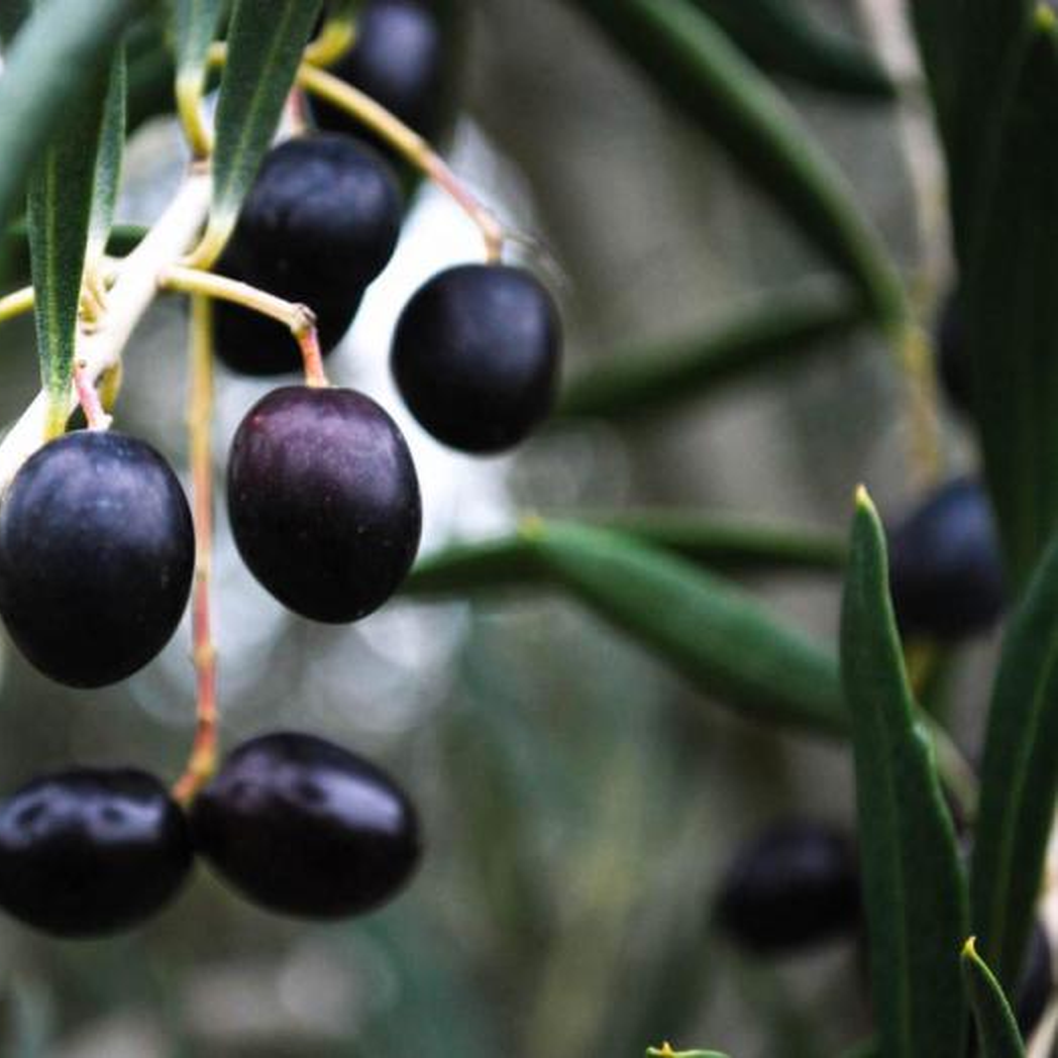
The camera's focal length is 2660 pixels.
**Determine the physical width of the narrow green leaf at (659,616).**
0.8 centimeters

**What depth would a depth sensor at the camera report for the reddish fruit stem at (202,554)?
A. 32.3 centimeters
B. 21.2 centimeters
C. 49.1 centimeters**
B.

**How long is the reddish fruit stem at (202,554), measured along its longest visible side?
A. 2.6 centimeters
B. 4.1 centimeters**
B.

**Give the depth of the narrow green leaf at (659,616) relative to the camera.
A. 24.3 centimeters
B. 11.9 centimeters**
A.

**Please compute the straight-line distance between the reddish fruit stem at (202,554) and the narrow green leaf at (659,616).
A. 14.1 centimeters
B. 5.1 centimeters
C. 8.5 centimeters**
B.

